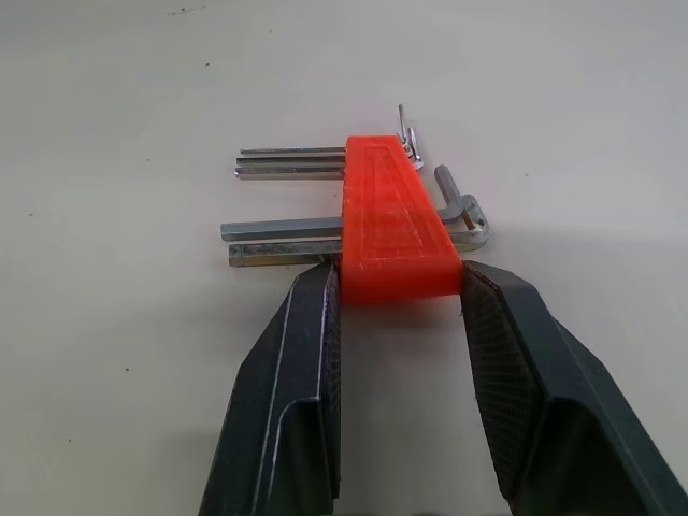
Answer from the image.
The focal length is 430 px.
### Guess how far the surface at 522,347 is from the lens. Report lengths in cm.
About 6.4 centimeters.

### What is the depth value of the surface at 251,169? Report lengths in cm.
About 12.3 centimeters from the camera.

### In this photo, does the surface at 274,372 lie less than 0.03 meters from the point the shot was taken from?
No.

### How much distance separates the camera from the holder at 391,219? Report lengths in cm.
I'd say 10.5 centimeters.

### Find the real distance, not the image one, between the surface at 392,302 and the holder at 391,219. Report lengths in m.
That's roughly 0.021 meters.

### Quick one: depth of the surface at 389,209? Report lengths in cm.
Estimated at 10.8 centimeters.

